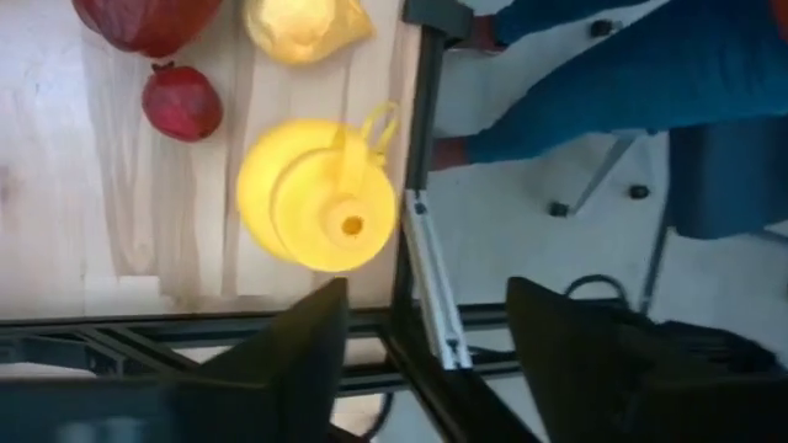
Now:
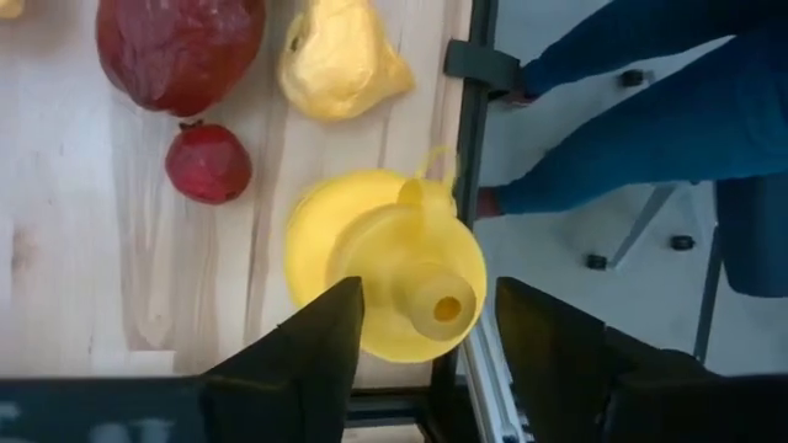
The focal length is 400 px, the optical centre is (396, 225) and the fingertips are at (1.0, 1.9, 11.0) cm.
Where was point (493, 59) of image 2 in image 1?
[448, 7]
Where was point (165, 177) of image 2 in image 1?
[142, 116]
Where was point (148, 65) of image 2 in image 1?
[120, 7]
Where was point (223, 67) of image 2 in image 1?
[192, 10]
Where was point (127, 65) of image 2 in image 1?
[100, 6]
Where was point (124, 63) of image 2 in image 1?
[97, 4]
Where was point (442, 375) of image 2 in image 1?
[401, 298]
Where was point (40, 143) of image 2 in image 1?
[16, 80]
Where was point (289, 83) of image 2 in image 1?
[255, 27]
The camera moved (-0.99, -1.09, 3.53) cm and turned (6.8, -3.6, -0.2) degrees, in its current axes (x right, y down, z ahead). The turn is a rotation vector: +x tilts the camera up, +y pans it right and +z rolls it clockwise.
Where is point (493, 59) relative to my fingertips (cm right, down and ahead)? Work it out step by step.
In image 1: (448, 7)
Lens distortion: small
Corrected for the turn = (448, 7) rotated by (-6.8, 3.6, 0.2) degrees = (471, 64)
Shift in x = 471 - 493 = -22 px
Pixels from centre = 471 - 396 = 75 px
Depth = (focal length · move right - pixels from centre · move ahead) / shift = (400 · (-0.99) - 75 · 3.53) / (-22) = (-396 - 264.75) / (-22) = -660.75 / (-22) = 30.0 cm
Right of the camera = (x - centre x) · depth / focal length = (493 - 396) · 30.0 / 400 = 7.3 cm
Down from the camera = (y - centre y) · depth / focal length = (59 - 225) · 30.0 / 400 = -12.4 cm
From the fingertips = (right, down, depth) - fingertips = (7.3, -12.4, 30.0) - (1.0, 1.9, 11.0) = (6.3, -14.3, 19.0) cm
Would the fingertips close on that exact spot? no
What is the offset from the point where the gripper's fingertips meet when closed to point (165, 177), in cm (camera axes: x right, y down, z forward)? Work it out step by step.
In image 1: (142, 116)
Lens distortion: small, but there's too little parallax to triangulate reliably
Depth ≈ 25.2 cm
Right of the camera = (x - centre x) · depth / focal length = (165 - 396) · 25.2 / 400 = -14.6 cm
Down from the camera = (y - centre y) · depth / focal length = (177 - 225) · 25.2 / 400 = -3.0 cm
From the fingertips = (right, down, depth) - fingertips = (-14.6, -3.0, 25.2) - (1.0, 1.9, 11.0) = (-15.6, -4.9, 14.2) cm
Would the fingertips close on that exact spot? no
